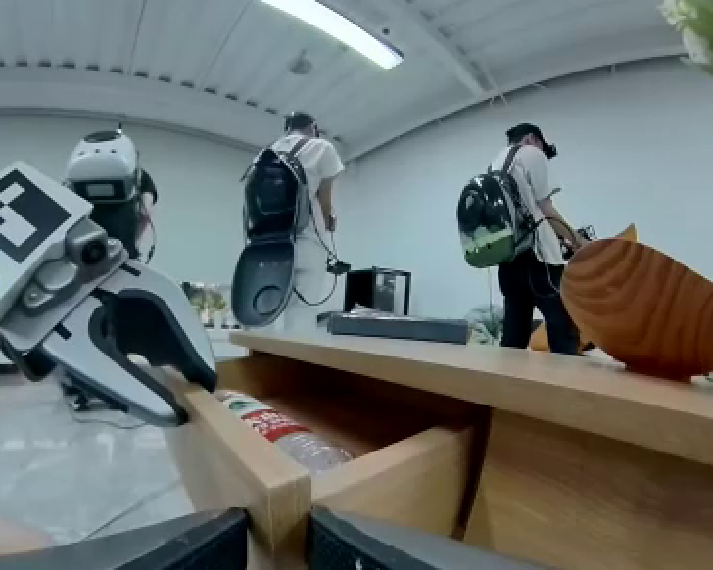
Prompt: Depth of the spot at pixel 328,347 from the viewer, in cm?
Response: 21.9 cm.

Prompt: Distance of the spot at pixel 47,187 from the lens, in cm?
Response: 12.8 cm.

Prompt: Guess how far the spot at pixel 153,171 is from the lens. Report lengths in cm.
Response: 258.3 cm.

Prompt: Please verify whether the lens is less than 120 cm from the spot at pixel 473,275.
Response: Nope.

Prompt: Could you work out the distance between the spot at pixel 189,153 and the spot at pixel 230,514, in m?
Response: 3.594 m.

